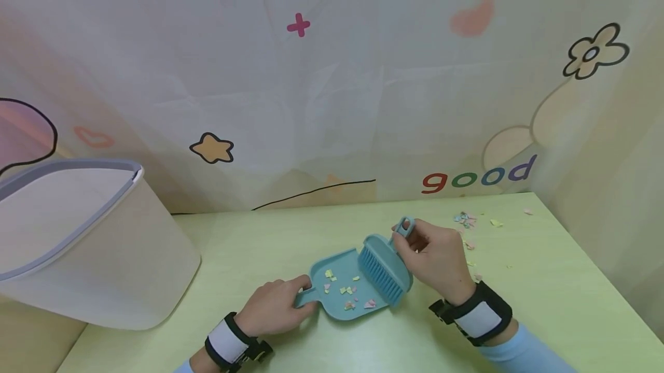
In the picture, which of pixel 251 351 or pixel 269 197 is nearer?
pixel 251 351

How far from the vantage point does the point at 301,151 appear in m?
0.563

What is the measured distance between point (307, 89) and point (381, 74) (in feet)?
0.431

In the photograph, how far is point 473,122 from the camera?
0.525 m

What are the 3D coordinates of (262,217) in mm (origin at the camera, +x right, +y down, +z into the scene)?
(-171, 88, 694)

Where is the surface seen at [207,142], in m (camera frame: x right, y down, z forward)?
(-0.241, -0.100, 0.534)

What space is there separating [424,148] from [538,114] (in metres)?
0.222

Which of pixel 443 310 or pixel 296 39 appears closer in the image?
pixel 443 310

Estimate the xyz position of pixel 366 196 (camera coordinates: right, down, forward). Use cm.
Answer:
(10.1, 2.7, 67.9)

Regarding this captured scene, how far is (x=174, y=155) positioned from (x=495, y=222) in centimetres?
72.0

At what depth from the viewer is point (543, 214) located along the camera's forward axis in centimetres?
60.4

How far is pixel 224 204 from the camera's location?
692 mm

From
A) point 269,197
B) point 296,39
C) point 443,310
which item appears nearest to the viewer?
point 443,310

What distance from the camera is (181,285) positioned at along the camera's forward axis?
0.554 m

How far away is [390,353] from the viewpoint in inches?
17.34

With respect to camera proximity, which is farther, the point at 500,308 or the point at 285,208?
the point at 285,208

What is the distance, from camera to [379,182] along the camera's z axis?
2.096 ft

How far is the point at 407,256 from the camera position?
0.378 m

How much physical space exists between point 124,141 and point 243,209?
0.309m

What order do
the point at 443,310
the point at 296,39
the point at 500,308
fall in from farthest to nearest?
1. the point at 296,39
2. the point at 443,310
3. the point at 500,308

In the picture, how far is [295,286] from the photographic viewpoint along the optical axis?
1.522ft

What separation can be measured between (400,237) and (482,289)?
0.421 feet

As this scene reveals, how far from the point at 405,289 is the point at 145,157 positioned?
1.901 ft
